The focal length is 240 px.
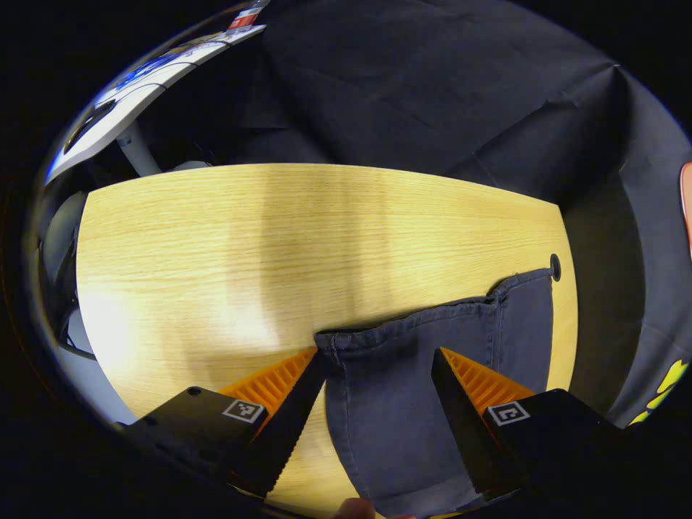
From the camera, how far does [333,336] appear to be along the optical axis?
0.469ft

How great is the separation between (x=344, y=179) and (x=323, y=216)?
0.042 m

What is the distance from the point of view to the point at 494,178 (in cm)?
49.4

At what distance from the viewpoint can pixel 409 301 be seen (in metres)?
0.172

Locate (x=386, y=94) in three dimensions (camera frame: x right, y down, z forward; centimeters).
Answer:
(6.9, -43.5, 40.1)

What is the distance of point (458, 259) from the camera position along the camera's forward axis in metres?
0.196

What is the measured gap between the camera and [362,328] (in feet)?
0.514

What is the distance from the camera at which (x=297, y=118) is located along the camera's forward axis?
560mm

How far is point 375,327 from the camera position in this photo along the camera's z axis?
153 mm

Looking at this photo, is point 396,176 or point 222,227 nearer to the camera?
point 222,227

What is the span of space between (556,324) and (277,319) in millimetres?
414

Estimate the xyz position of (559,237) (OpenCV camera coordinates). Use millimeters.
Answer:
(418, -54, 310)

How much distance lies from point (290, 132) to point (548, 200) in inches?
30.32

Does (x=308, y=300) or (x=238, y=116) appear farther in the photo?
(x=238, y=116)

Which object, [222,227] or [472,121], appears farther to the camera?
[472,121]

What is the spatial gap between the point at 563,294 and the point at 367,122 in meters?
0.633

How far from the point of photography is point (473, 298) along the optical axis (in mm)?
191

